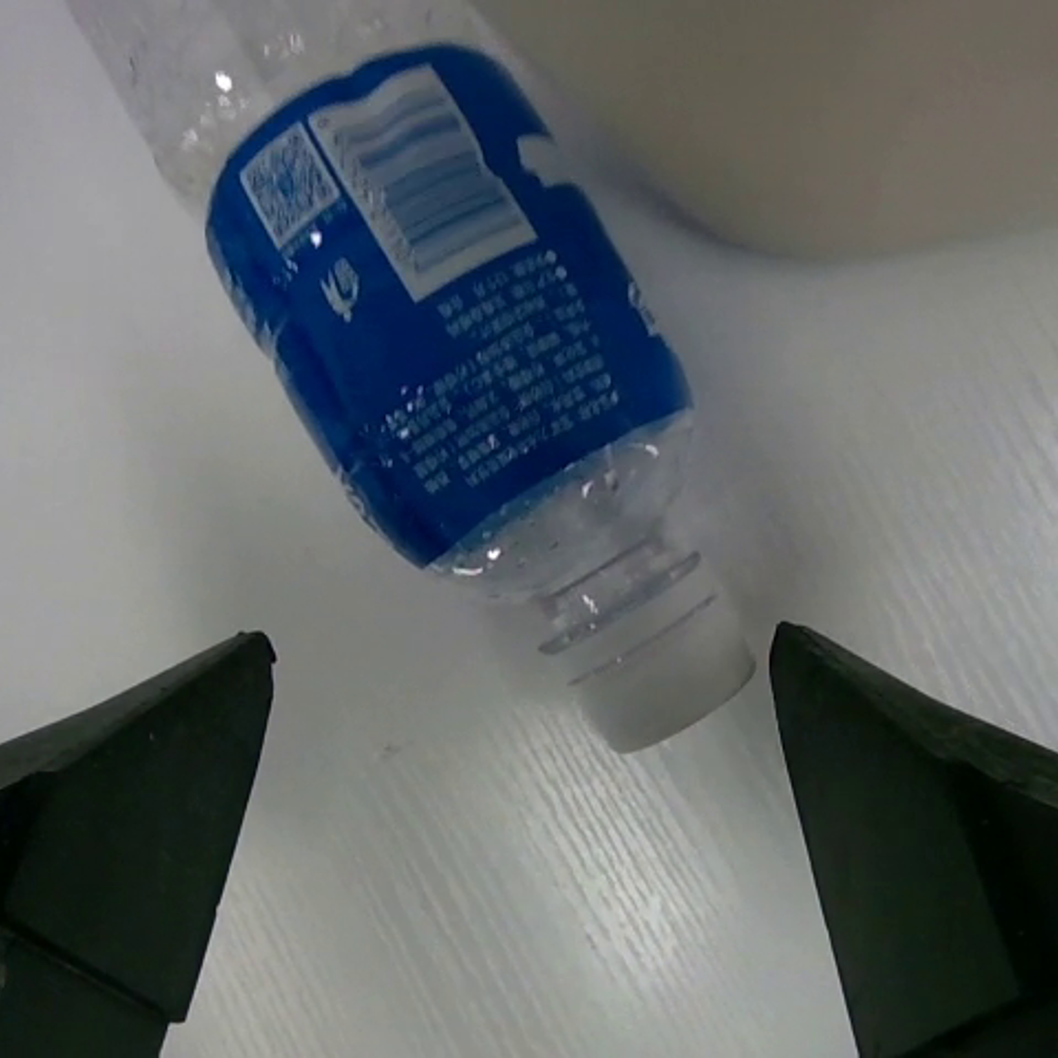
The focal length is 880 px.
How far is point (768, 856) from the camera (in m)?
0.180
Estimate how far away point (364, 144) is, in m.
0.129
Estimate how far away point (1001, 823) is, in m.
0.074
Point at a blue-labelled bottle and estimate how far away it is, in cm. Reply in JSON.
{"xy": [437, 292], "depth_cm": 12.8}
